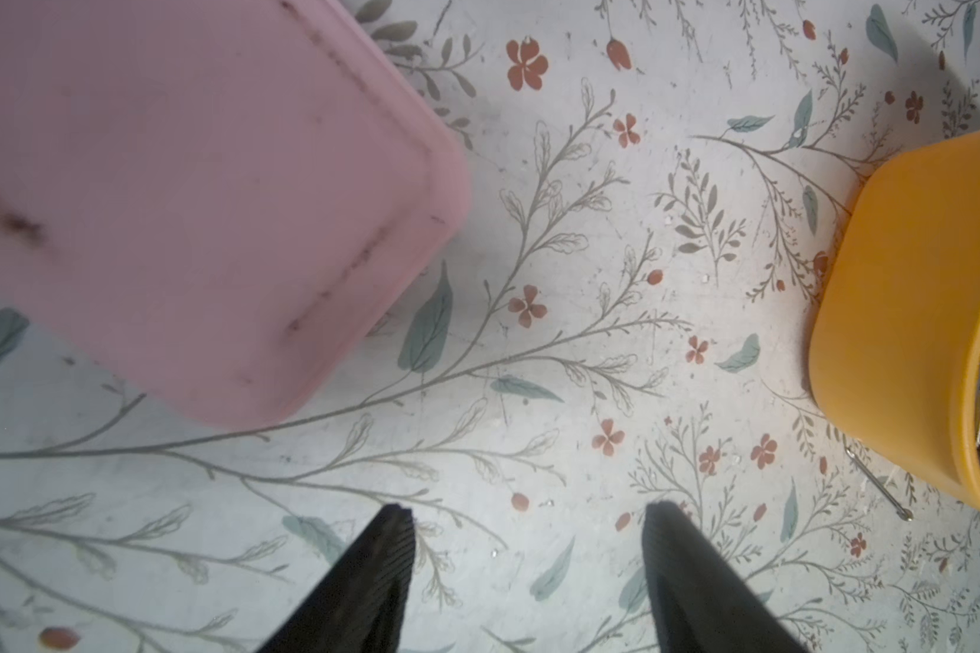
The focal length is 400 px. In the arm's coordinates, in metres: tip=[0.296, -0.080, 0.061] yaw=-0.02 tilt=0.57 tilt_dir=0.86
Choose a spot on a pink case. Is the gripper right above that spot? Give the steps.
Pink case: pixel (215, 179)
Spot straight below the gripper: (470, 445)
Offset right in the image: about -0.064 m
Offset up in the image: about 0.075 m
Image right, in the arm's axes = (cos(yaw), sin(yaw)) = (cos(-0.02), sin(-0.02)) = (1.000, -0.020)
Image up, in the arm's axes = (-sin(yaw), cos(yaw)) = (0.020, 1.000)
Move = offset right * image right + offset up * image up = -0.064 * (1.000, -0.020) + 0.075 * (0.020, 1.000) = (-0.062, 0.076) m
New position = tip + move = (0.296, -0.080) + (-0.062, 0.076) = (0.234, -0.004) m
Length of the move = sqrt((-0.062)^2 + 0.076^2) = 0.098 m
Lined up (within 0.02 m)? 0.098 >= 0.02, so no
